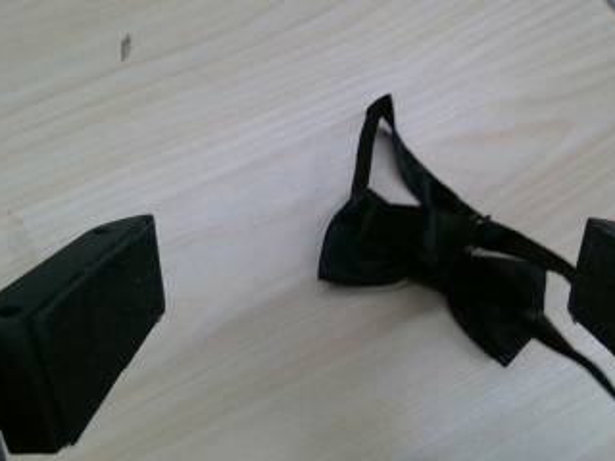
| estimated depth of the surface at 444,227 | 6.8 inches |
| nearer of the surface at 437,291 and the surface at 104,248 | The surface at 104,248 |
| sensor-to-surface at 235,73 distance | 8.7 inches |
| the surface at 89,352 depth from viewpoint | 2.7 inches |
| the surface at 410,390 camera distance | 7.0 inches |
